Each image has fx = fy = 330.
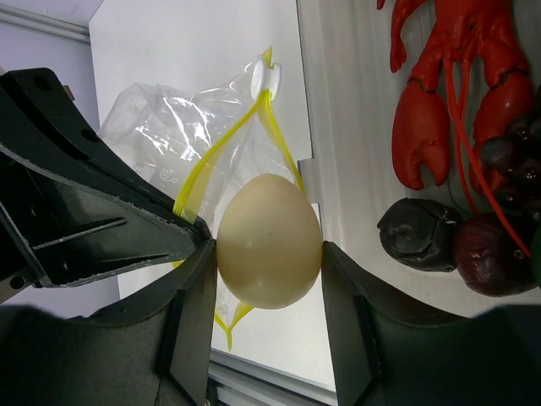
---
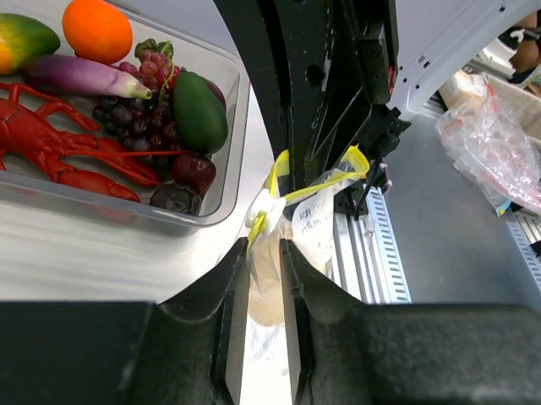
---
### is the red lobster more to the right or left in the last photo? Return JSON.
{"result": "left"}

